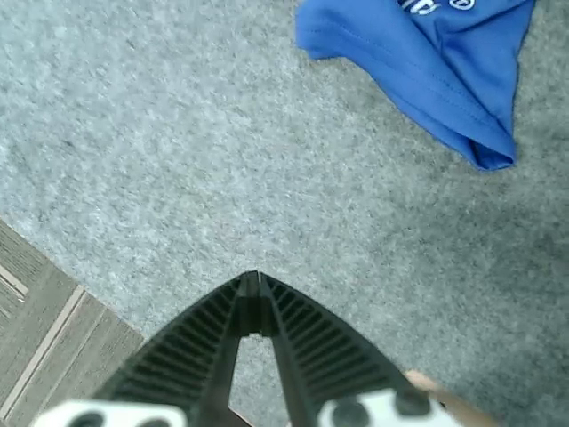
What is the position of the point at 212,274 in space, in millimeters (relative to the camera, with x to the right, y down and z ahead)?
(-46, 39, 263)

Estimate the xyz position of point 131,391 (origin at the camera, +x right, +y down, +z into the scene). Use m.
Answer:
(-0.030, 0.035, 0.080)

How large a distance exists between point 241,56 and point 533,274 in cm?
21.5

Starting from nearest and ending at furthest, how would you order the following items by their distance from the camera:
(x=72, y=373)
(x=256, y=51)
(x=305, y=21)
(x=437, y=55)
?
(x=437, y=55) → (x=305, y=21) → (x=256, y=51) → (x=72, y=373)

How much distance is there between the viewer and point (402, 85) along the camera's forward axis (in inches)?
8.39

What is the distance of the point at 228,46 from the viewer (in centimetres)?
25.9

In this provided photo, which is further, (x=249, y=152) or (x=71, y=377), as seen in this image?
(x=71, y=377)

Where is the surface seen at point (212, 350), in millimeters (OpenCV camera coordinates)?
(-16, 32, 93)

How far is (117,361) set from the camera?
3.418ft

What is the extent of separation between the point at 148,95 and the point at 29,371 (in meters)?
1.121

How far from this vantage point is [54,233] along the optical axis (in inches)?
11.29

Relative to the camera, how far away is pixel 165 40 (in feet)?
0.878

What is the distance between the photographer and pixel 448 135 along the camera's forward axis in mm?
213

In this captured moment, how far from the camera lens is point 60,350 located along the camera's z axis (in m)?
1.065

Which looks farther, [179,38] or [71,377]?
[71,377]

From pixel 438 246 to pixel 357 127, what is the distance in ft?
0.276

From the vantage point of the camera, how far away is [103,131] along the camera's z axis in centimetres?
27.9

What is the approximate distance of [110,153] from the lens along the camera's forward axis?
10.93 inches

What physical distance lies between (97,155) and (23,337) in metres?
1.052

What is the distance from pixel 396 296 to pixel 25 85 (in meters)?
0.296

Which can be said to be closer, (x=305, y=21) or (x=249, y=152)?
(x=305, y=21)

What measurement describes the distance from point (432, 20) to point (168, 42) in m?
0.165

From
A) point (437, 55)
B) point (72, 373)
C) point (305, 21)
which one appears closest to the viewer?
point (437, 55)
